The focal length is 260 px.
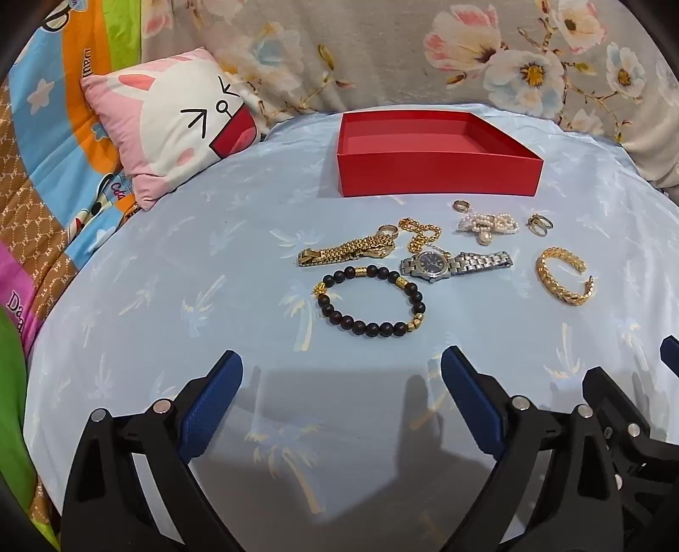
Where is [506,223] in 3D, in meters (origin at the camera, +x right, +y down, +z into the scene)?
(0.149, -0.047, 0.197)

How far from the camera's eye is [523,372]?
0.377 ft

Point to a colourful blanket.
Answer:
(51, 149)

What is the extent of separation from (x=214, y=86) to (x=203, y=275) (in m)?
0.478

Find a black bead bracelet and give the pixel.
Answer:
(370,302)

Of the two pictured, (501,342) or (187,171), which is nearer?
(501,342)

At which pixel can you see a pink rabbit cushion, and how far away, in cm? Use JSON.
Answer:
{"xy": [170, 128], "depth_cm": 34.8}

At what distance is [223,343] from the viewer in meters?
0.157

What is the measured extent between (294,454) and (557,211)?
1.118 ft

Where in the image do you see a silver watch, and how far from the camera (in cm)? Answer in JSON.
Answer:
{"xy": [456, 263], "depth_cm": 17.4}

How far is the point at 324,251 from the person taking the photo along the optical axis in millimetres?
204

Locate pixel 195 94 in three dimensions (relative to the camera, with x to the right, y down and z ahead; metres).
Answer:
(-0.289, -0.363, 0.369)

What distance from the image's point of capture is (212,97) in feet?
1.327

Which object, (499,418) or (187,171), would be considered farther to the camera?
(187,171)

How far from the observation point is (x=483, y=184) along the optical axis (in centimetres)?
24.3

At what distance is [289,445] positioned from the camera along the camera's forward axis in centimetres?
10.9

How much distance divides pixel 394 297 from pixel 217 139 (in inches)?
19.28

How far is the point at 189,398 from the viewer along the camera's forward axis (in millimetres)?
73

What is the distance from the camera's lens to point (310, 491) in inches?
3.56

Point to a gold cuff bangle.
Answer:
[567, 276]

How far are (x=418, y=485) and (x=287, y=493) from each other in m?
0.061

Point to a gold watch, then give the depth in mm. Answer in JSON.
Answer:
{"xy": [346, 252], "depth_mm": 199}
